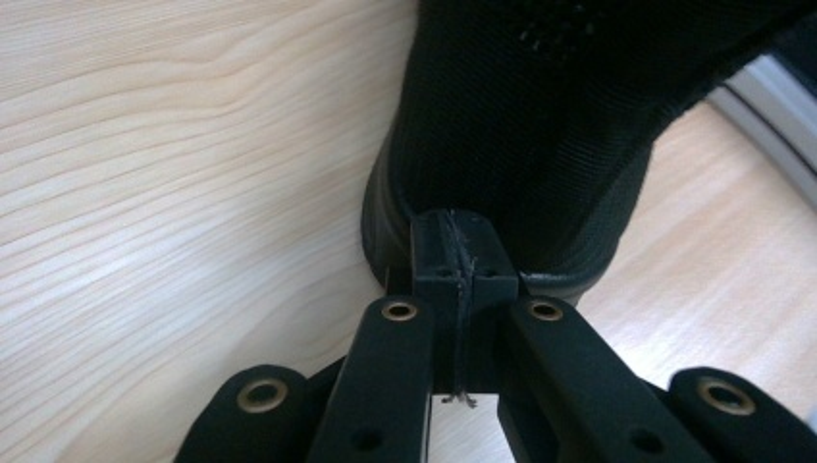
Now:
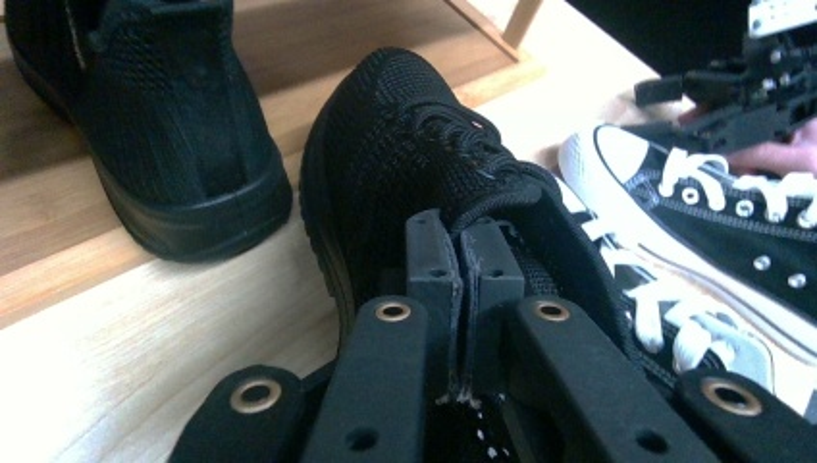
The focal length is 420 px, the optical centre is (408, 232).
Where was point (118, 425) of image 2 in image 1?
[287, 31]
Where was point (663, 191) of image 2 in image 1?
out of view
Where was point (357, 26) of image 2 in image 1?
out of view
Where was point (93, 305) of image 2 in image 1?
out of view
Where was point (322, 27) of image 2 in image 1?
out of view
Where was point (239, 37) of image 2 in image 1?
out of view
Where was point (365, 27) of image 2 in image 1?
out of view
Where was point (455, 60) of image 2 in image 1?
out of view
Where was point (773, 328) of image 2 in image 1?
out of view
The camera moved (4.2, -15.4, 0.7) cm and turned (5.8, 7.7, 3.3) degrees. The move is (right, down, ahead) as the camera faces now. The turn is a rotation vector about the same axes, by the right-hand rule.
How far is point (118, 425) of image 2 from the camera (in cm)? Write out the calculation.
In image 1: (287, 31)
Lens distortion: small
Corrected for the turn = (287, 31) rotated by (-5.8, -7.7, -3.3) degrees = (219, 81)
Parallax in y = 81 - 425 = -344 px
Pixels from centre = 81 - 232 = -151 px
Depth = (focal length * move down - pixels from centre * move ahead) / parallax = (420 * (-15.4) - (-151) * 0.7) / (-344) = (-6468 - (-105.7)) / (-344) = -6362.3 / (-344) = 18.5 cm
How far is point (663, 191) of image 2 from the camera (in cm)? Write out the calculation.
In image 1: out of view, so can't triangulate
Depth by eye: about 28.7 cm
